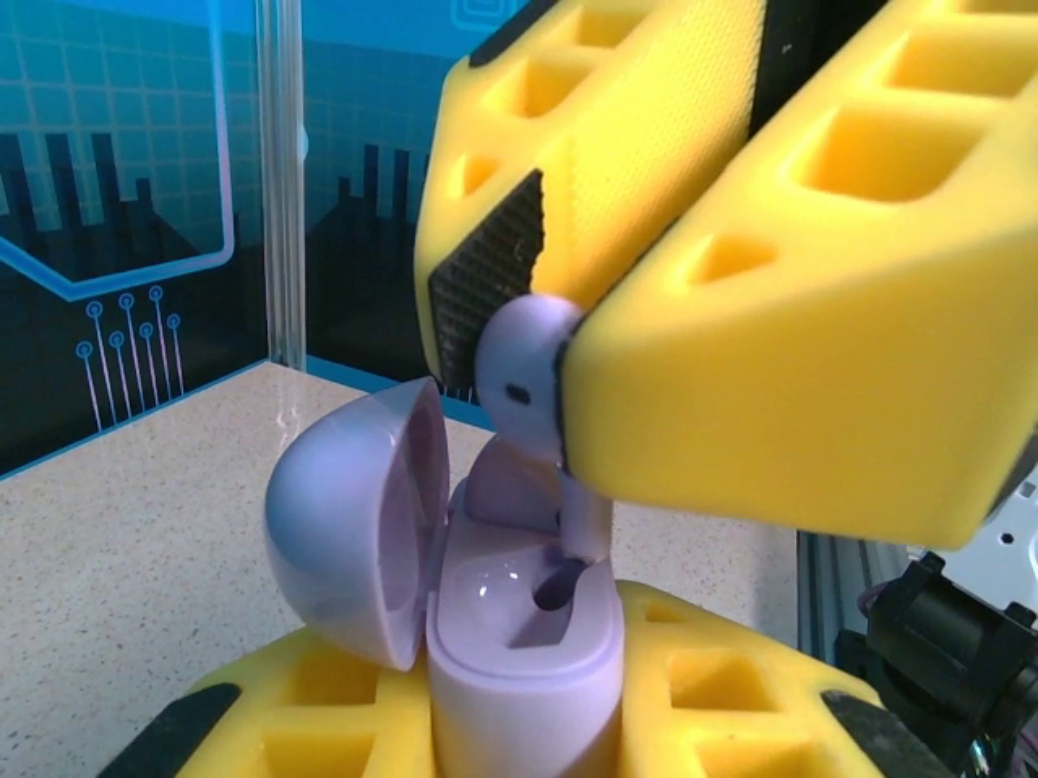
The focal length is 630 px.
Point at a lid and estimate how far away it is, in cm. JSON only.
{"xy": [359, 490], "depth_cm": 5.8}
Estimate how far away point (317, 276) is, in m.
0.87
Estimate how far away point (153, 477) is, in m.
0.61
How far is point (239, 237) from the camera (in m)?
0.80
